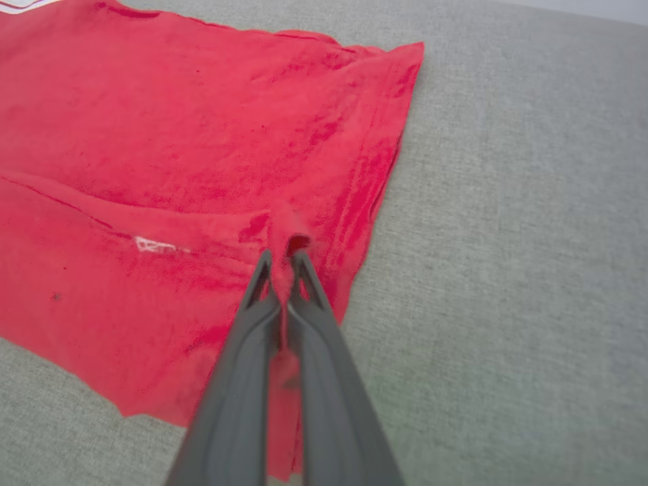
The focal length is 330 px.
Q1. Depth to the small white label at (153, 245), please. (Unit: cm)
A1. 15.1cm

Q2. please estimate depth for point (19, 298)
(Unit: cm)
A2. 14.2cm

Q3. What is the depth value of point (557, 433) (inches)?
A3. 5.3in

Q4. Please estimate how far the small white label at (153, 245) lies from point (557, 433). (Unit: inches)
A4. 7.4in

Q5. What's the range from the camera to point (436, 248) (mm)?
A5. 163mm

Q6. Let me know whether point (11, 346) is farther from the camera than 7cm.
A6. yes

